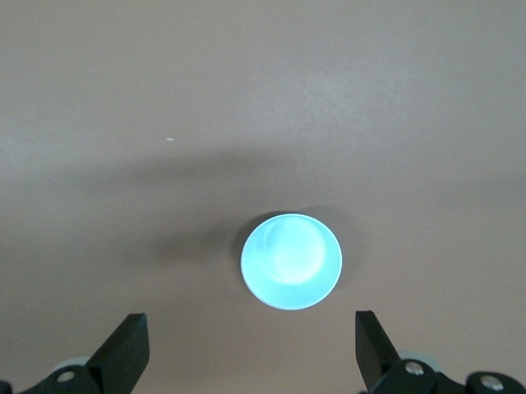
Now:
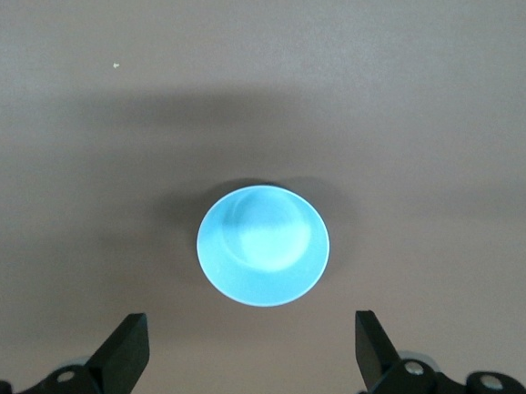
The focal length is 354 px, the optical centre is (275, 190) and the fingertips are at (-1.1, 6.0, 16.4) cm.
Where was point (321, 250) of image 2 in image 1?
[336, 259]
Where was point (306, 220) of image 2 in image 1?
[321, 238]
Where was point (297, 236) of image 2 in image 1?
[315, 251]
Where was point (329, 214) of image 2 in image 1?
[339, 231]
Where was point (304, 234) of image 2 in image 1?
[321, 249]
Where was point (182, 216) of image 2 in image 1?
[224, 247]
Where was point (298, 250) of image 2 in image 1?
[318, 263]
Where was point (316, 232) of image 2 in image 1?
[330, 246]
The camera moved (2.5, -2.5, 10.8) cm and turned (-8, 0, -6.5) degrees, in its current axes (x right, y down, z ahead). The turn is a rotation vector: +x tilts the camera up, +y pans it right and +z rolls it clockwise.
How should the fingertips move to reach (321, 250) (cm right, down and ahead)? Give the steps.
In image 1: (336, 259)
Lens distortion: small
Without the rotation = (336, 259) rotated by (8, 0, 6.5) degrees = (330, 215)
Disparity in y = 215 - 250 = -35 px
Pixels from centre = 215 - 190 = 25 px
Depth = (focal length * move down - pixels from centre * move ahead) / disparity = (354 * (-2.5) - 25 * 10.8) / (-35) = (-885 - 270) / (-35) = -1155 / (-35) = 33.0 cm
Right of the camera = (x - centre x) * depth / focal length = (321 - 275) * 33.0 / 354 = 4.3 cm
Down from the camera = (y - centre y) * depth / focal length = (250 - 190) * 33.0 / 354 = 5.6 cm
Offset = (right, down, depth) - fingertips = (4.3, 5.6, 33.0) - (-1.1, 6.0, 16.4) = (5.4, -0.4, 16.6) cm
If I closed now, would that point be between the fingertips? no
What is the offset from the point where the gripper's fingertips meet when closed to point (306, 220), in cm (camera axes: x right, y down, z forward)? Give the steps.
In image 1: (321, 238)
Lens distortion: small
Without the rotation = (321, 238) rotated by (8, 0, 6.5) degrees = (318, 193)
Disparity in y = 193 - 220 = -27 px
Pixels from centre = 193 - 190 = 3 px
Depth = (focal length * move down - pixels from centre * move ahead) / disparity = (354 * (-2.5) - 3 * 10.8) / (-27) = (-885 - 32.4) / (-27) = -917.4 / (-27) = 34.0 cm
Right of the camera = (x - centre x) * depth / focal length = (306 - 275) * 34.0 / 354 = 3.0 cm
Down from the camera = (y - centre y) * depth / focal length = (220 - 190) * 34.0 / 354 = 2.9 cm
Offset = (right, down, depth) - fingertips = (3.0, 2.9, 34.0) - (-1.1, 6.0, 16.4) = (4.1, -3.1, 17.6) cm
If I closed now, would that point be between the fingertips? no
